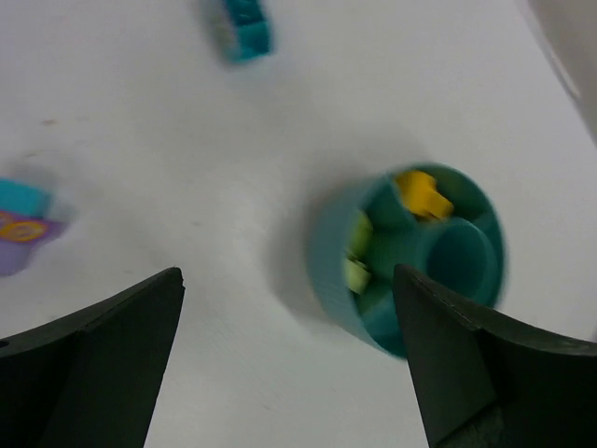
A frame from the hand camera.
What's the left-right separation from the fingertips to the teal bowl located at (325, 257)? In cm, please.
It comes to 2.4 centimeters to the right.

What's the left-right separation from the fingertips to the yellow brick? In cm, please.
It comes to 9.7 centimeters to the right.

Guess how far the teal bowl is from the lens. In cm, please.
About 27.7 centimeters.

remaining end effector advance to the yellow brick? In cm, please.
It's 11.5 centimeters.

